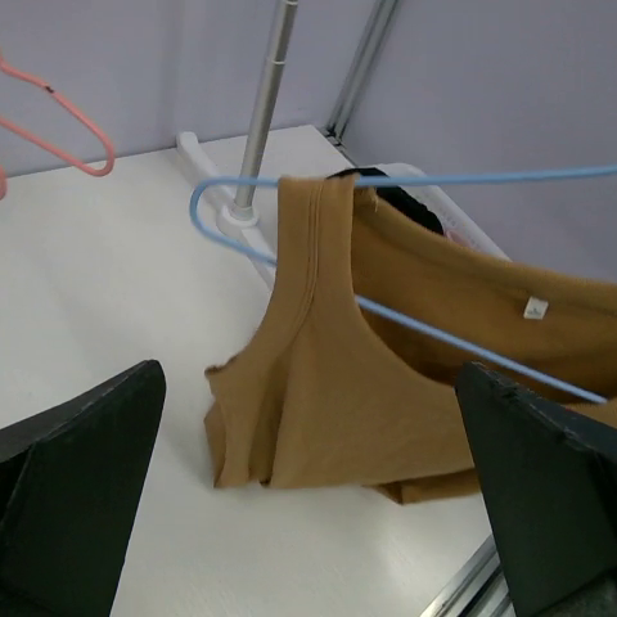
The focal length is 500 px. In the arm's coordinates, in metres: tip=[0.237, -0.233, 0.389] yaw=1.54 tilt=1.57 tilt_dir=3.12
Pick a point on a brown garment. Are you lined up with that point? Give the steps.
Brown garment: at (337, 395)
Spot straight below the gripper: (176, 609)
Error right in the image ≈ 0.059 m
Error up in the image ≈ 0.087 m
Image right, in the arm's axes = (cos(yaw), sin(yaw)) = (cos(1.54), sin(1.54)) = (0.031, 1.000)
Image up, in the arm's axes = (-sin(yaw), cos(yaw)) = (-1.000, 0.031)
Move = error right × image right + error up × image up = 0.059 × (0.031, 1.000) + 0.087 × (-1.000, 0.031) = (-0.085, 0.062) m
New position = tip + move = (0.237, -0.233) + (-0.085, 0.062) = (0.152, -0.171) m
Length of the move = √((-0.085)² + 0.062²) = 0.105 m
Lined up (within 0.02 m)? 0.105 ≥ 0.02, so no
